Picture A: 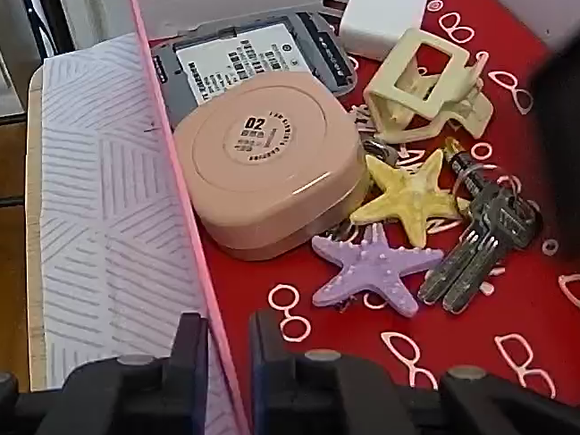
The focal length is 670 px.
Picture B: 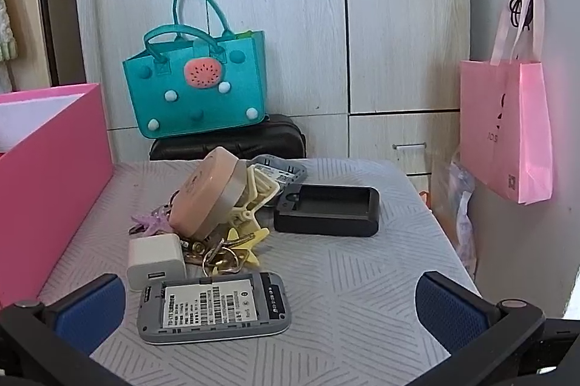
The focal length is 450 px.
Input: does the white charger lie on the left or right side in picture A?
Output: Right
